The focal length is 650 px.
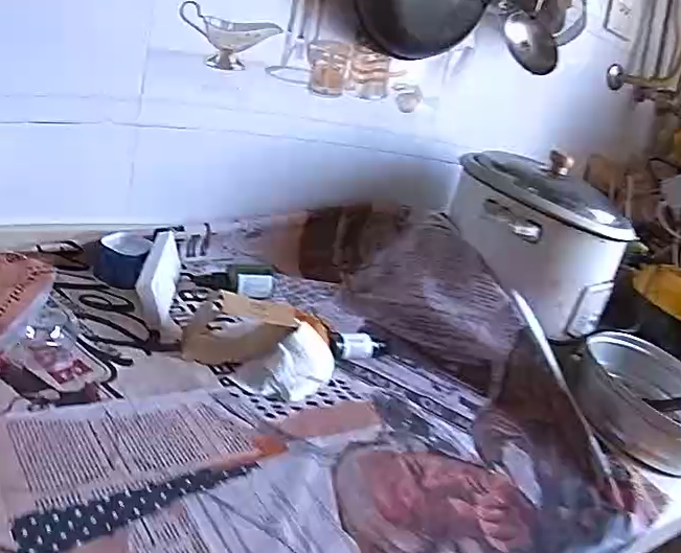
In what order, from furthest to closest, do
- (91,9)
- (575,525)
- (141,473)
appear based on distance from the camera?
(91,9), (575,525), (141,473)

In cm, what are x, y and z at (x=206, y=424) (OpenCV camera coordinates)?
(-10.5, 11.8, 49.6)

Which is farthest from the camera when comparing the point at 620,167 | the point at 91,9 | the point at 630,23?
the point at 620,167

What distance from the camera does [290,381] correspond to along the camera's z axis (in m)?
0.56

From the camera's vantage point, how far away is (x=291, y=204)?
83.5 cm

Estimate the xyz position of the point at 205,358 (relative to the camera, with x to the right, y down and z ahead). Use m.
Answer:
(-0.124, 0.075, 0.582)

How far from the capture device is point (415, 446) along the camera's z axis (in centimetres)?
55.7

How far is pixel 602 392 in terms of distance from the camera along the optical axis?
0.69 m

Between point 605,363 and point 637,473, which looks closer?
point 637,473

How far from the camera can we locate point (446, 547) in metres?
0.45

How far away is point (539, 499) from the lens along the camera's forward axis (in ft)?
1.78

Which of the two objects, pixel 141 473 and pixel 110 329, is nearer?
pixel 141 473

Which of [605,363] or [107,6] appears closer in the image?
[107,6]

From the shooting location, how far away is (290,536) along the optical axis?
41.6 cm

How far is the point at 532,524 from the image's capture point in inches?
19.97

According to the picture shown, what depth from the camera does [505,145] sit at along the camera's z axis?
39.30 inches

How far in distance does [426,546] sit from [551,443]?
0.793 ft

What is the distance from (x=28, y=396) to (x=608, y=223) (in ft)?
2.15

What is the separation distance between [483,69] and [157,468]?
2.426 feet

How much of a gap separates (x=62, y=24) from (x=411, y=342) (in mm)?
511

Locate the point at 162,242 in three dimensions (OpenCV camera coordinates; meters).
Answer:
(-0.193, -0.040, 0.687)

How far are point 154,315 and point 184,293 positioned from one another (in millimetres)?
90

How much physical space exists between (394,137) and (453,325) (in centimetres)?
29.2
